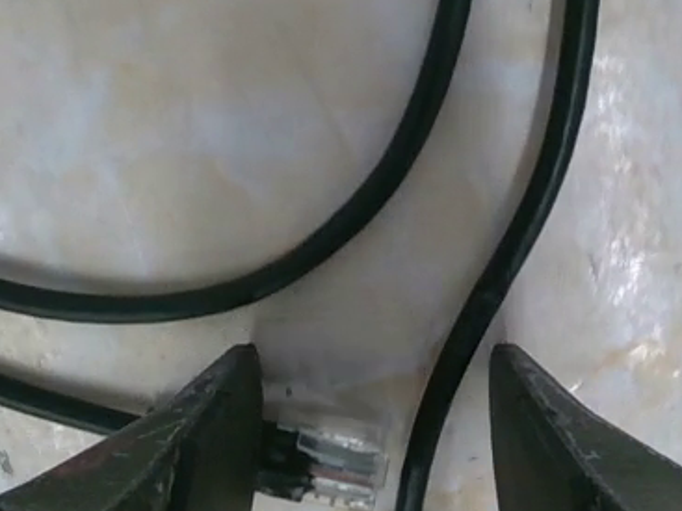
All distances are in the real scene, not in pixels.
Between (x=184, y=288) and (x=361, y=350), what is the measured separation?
3.5 centimetres

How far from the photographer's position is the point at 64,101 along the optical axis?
5.52 inches

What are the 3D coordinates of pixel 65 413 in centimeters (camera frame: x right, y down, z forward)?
(-5.3, 3.0, 15.9)

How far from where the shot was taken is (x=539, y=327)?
5.84 inches

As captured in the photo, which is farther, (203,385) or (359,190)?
(359,190)

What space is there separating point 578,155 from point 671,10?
0.03 m

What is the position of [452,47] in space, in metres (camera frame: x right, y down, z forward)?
(0.018, -0.034, 0.130)

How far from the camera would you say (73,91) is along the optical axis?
140mm

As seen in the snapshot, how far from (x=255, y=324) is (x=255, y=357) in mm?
11

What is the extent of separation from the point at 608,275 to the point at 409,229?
3.7 centimetres

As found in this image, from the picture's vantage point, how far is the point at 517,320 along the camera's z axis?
148mm

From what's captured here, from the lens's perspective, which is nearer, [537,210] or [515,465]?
[515,465]

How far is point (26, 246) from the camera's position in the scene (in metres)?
0.15

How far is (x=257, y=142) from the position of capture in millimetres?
140

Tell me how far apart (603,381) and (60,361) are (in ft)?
0.34

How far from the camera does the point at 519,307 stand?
0.483 feet

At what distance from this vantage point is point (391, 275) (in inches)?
5.78

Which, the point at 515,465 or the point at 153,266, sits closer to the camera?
the point at 515,465

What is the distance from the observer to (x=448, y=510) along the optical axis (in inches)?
6.43

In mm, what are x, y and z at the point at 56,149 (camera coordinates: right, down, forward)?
(-49, -18, 143)

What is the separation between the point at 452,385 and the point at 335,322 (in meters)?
0.03
